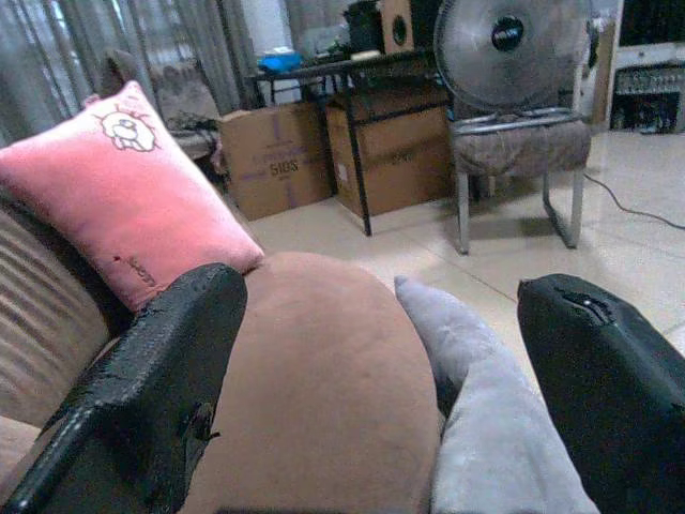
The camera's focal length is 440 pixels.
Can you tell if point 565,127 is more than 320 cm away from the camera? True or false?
False
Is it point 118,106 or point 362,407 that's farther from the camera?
point 118,106
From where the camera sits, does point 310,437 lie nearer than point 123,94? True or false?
True
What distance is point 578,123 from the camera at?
Point 578,123 sits about 133.3 cm away.
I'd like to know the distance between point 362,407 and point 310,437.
Looks like 6.5 cm.
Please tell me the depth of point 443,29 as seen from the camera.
The depth is 140.5 cm.
